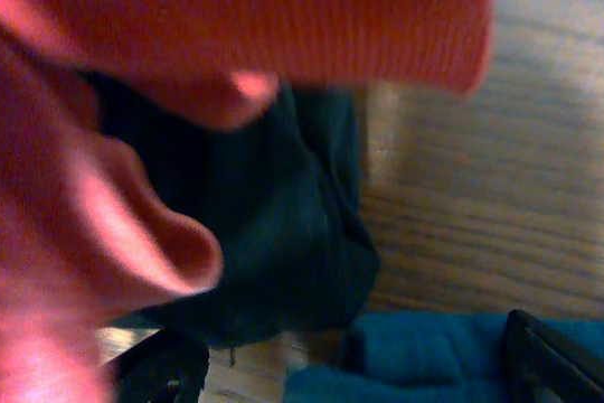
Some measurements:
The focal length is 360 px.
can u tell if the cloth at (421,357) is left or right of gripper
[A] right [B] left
A
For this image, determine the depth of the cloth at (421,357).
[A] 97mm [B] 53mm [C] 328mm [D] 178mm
A
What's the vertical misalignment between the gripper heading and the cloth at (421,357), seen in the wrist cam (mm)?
Down by 8mm
